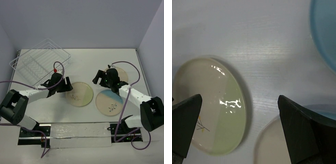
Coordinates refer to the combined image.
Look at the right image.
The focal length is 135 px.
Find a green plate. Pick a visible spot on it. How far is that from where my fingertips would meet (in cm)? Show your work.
Where the fingertips would meet: at (239, 97), depth: about 14.9 cm
Green plate: at (214, 109), depth: about 27.8 cm
Ahead = object depth - fingertip depth = 27.8 - 14.9 = 12.9 cm
Right of the fingertips: about -5.7 cm
Down from the fingertips: about 4.0 cm
Total distance = sqrt(ahead^2 + right^2 + down^2) = sqrt(12.9^2 + (-5.7)^2 + 4.0^2) = 14.7 cm
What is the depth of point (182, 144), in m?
0.105
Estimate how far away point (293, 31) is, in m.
0.187
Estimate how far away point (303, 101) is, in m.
0.191
